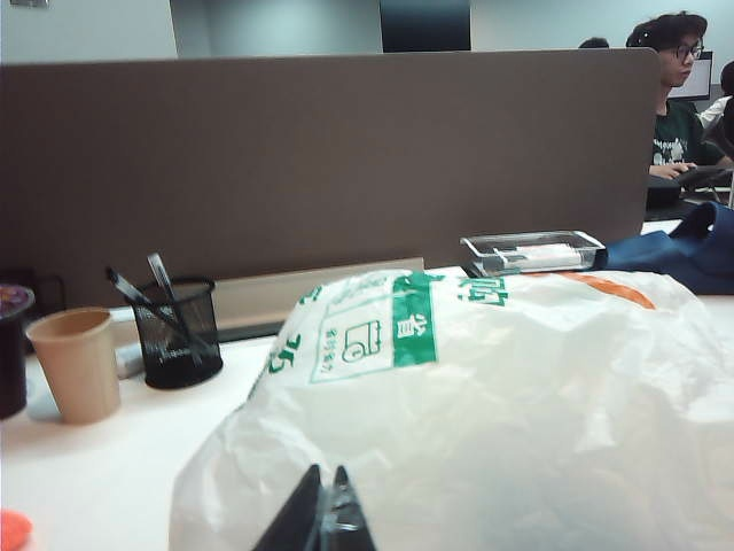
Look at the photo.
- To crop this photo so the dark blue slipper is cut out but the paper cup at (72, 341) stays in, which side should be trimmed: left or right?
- right
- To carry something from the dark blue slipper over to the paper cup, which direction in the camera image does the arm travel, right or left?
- left
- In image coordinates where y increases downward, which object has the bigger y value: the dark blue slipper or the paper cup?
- the paper cup
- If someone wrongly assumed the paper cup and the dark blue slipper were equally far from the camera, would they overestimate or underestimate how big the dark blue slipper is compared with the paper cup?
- underestimate
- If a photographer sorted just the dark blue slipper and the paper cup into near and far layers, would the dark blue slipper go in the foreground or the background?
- the background
